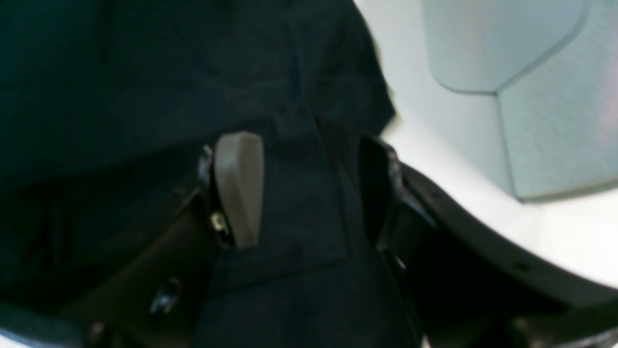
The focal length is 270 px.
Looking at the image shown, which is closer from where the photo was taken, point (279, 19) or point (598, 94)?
point (598, 94)

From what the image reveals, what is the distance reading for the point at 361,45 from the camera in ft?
0.82

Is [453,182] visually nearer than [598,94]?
No

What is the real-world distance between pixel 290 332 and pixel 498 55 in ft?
0.98

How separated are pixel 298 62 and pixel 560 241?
275 millimetres

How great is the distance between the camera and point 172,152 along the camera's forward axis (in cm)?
20.5

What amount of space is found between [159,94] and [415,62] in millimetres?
232

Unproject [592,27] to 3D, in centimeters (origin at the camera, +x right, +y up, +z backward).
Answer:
(18.4, 9.5, -16.8)

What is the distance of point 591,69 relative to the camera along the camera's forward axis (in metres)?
0.17

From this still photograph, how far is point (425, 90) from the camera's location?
0.24m

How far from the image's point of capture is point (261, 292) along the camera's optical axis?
186 mm

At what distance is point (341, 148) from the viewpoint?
22.1 cm

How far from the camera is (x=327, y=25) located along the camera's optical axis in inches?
9.93

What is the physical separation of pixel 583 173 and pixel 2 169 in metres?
0.41

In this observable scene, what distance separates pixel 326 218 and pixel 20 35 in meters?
0.30

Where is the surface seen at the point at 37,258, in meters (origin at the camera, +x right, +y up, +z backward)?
(-0.186, -0.057, -0.178)

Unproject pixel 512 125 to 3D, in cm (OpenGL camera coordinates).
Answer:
(17.6, 4.2, -22.8)

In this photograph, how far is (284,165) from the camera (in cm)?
21.2

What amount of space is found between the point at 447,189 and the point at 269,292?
164mm

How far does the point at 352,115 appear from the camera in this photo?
0.755 feet
